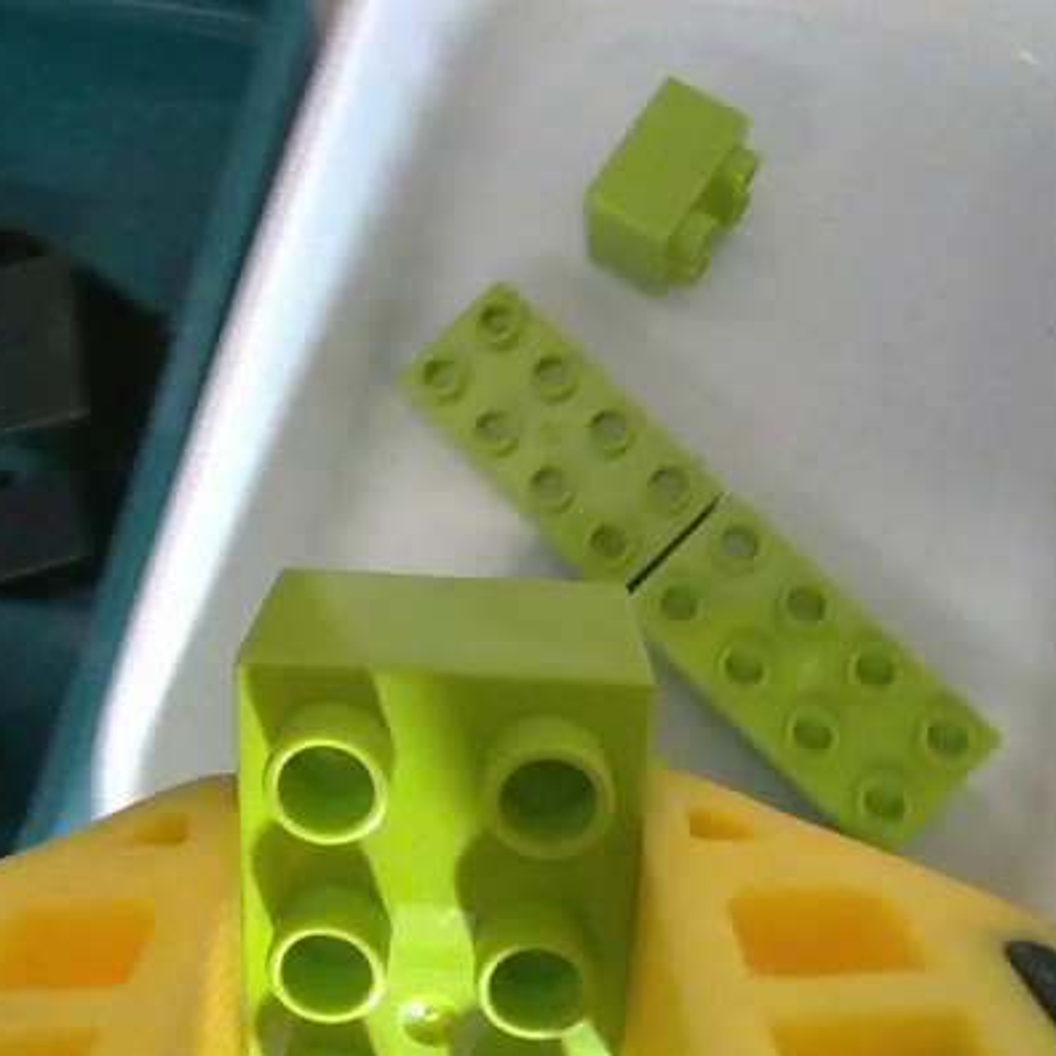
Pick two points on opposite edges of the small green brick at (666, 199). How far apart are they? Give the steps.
Physical size ≈ 4.1 cm
Edges: (615, 273), (730, 109)
Size in pixels = √((730 − 615)² + (273 − 109)²) = 200 px
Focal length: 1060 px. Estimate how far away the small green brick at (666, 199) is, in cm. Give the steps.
Distance = focal length × physical size / size in pixels = 1060 × 4.1 / 200 = 21.7 cm
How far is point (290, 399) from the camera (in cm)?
19.9
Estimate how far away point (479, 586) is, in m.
0.086
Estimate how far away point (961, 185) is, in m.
0.225
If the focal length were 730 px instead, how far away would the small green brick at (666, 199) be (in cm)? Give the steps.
Distance = focal length × physical size / size in pixels = 730 × 4.1 / 200 = 15.0 cm
